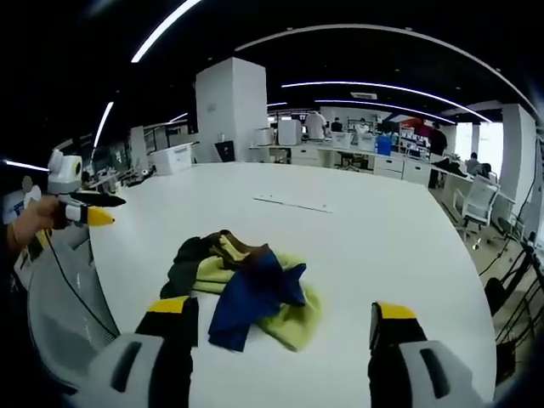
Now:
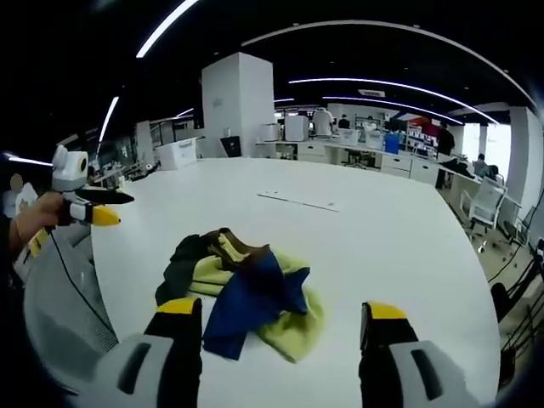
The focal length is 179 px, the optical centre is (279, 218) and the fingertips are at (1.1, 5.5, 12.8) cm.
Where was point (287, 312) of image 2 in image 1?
[286, 304]
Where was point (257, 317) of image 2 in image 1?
[259, 310]
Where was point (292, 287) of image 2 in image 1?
[290, 282]
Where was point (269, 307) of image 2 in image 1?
[270, 300]
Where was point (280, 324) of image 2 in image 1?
[281, 316]
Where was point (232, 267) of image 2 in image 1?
[233, 266]
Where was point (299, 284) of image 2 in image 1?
[296, 278]
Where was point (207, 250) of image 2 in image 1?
[209, 251]
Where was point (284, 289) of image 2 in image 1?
[283, 283]
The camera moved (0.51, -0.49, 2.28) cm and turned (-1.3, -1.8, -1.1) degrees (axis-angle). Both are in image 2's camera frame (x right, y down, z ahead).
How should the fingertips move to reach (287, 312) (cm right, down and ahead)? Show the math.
Same point in image 1: (286, 304)
Lens distortion: too large to triangulate
Estimated depth: about 20.5 cm
Right of the camera: about 1.1 cm
Down from the camera: about 11.9 cm
From the fingertips = (right, down, depth) - fingertips = (1.1, 11.9, 20.5) - (1.1, 5.5, 12.8) = (0.0, 6.4, 7.7) cm
Between the fingers? no
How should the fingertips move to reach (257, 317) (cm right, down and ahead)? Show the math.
Same point in image 1: (259, 310)
Lens distortion: too large to triangulate
Estimated depth: about 19.7 cm
Right of the camera: about -2.6 cm
Down from the camera: about 12.3 cm
From the fingertips = (right, down, depth) - fingertips = (-2.6, 12.3, 19.7) - (1.1, 5.5, 12.8) = (-3.7, 6.8, 6.9) cm
Between the fingers? no
